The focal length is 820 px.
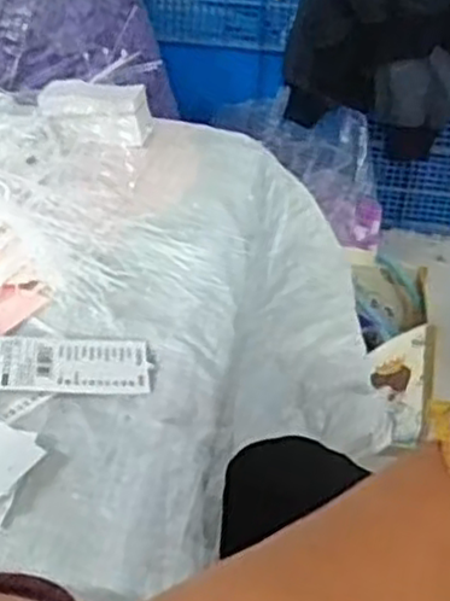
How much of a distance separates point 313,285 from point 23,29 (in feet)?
1.866

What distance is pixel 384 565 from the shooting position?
29.2cm

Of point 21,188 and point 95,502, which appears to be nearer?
point 95,502

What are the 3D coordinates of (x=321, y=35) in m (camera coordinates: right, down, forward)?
(0.150, -0.409, 1.237)

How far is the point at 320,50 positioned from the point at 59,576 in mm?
1024

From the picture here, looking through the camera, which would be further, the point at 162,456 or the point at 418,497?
the point at 162,456

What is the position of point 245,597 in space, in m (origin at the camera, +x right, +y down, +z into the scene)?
(0.007, 0.099, 0.293)

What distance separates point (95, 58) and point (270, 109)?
344 millimetres

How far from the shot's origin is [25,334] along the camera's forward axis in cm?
51.6

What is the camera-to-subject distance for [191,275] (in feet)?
1.872

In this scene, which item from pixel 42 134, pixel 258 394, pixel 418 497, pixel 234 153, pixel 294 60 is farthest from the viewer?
pixel 294 60

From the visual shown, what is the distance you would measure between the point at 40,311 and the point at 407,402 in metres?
0.638

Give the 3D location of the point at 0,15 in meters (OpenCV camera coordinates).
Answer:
(-0.303, -0.384, 1.061)

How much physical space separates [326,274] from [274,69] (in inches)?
24.06

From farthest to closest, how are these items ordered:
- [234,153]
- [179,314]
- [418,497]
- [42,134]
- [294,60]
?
[294,60] > [234,153] > [42,134] > [179,314] > [418,497]

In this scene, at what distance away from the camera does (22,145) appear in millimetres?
599

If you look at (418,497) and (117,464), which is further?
(117,464)

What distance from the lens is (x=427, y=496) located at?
311mm

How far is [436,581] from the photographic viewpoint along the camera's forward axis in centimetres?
29.3

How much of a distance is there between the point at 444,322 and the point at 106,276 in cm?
98.3

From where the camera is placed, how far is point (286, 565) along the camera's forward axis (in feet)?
0.990

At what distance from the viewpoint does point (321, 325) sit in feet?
2.745

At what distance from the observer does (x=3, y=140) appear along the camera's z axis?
597mm
